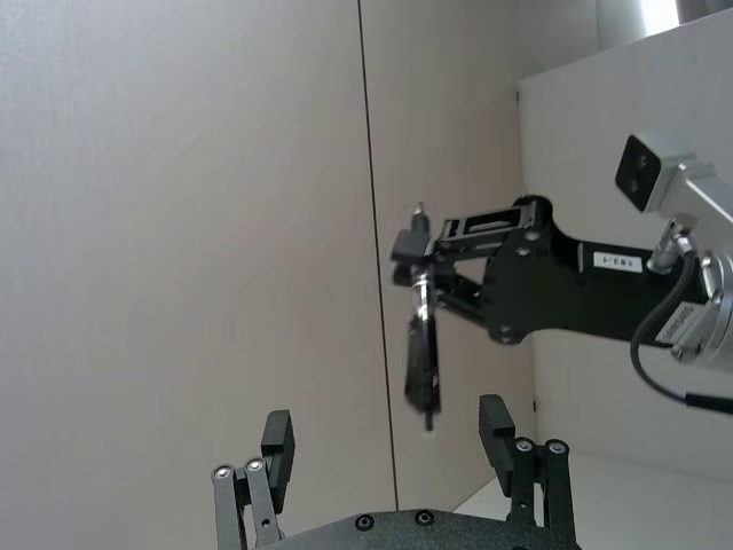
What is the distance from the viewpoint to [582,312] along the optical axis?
0.222 metres

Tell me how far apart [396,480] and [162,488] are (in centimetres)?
30.7

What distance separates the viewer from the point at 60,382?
12.24 inches

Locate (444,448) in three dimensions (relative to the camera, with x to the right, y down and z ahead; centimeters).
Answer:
(11.2, 26.3, 65.5)

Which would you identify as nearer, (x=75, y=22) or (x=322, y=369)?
(x=75, y=22)

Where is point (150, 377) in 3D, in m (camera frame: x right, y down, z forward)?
(-0.173, 0.087, 0.356)

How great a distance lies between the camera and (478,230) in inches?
8.69

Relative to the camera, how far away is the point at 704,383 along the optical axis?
707 mm

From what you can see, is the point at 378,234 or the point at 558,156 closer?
the point at 378,234

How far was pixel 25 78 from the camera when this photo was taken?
12.23 inches

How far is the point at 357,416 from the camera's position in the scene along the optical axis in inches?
20.71

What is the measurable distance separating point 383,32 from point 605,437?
764 millimetres

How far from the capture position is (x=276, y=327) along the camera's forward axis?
0.450m

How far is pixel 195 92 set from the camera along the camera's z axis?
1.324 ft

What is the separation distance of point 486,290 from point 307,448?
1.060ft

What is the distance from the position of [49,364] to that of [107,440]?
7.0 centimetres

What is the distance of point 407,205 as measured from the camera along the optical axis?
624 millimetres

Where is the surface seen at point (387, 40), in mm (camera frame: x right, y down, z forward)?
(26, -308, 609)

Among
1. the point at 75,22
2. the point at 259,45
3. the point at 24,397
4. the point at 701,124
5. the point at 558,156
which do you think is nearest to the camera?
the point at 24,397

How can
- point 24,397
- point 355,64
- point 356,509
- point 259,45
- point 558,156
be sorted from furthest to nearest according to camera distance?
point 558,156, point 355,64, point 356,509, point 259,45, point 24,397

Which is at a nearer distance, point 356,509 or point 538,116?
point 356,509

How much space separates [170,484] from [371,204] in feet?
1.204

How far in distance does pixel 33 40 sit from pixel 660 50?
83.2 cm
